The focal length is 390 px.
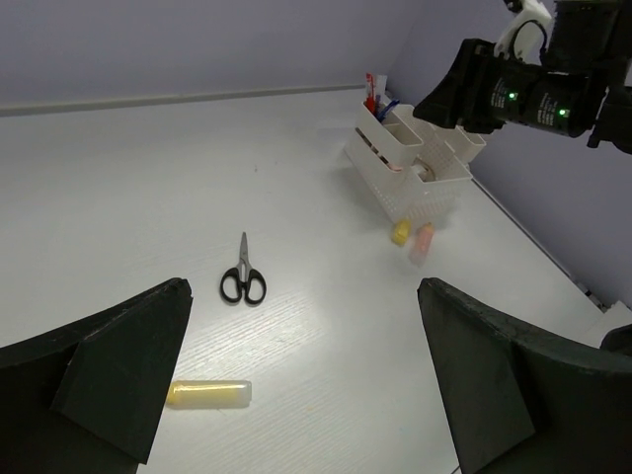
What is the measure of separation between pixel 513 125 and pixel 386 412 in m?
0.639

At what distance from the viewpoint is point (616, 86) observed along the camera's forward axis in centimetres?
34.2

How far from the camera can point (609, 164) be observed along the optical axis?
2.218 feet

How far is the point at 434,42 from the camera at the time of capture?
34.86 inches

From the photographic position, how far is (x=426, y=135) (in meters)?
0.712

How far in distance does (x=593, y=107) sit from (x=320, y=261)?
36.1 cm

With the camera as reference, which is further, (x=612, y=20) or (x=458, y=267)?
(x=458, y=267)

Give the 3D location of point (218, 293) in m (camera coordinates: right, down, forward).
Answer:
(-0.124, 0.064, 0.477)

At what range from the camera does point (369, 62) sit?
0.940 metres

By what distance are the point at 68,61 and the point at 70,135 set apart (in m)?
0.118

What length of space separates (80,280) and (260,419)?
0.253 meters

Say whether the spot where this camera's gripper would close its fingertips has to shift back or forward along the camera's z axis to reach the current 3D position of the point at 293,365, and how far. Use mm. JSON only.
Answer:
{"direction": "forward", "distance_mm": 302}

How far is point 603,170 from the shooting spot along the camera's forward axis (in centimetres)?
68.5

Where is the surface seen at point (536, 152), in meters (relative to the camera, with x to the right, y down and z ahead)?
(0.436, -0.180, 0.767)

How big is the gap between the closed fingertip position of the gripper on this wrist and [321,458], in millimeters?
327

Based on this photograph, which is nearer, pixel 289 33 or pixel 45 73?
pixel 45 73

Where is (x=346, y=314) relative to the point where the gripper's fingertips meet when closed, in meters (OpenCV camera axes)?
(0.042, 0.081, 0.370)

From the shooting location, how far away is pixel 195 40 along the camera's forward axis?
0.655 metres

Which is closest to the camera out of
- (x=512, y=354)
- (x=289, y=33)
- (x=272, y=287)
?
(x=512, y=354)

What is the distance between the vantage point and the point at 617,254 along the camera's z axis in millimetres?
704

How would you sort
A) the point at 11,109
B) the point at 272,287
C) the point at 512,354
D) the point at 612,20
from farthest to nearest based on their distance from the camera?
the point at 11,109 > the point at 272,287 > the point at 612,20 > the point at 512,354

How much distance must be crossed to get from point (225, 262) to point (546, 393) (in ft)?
1.539

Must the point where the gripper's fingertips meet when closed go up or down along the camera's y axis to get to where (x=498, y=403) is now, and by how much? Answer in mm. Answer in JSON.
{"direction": "down", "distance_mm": 20}

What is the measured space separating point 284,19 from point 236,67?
0.417ft

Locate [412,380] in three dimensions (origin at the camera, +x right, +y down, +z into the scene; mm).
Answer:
(119, 176, 490)

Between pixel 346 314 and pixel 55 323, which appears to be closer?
pixel 55 323

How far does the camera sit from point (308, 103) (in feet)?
2.665
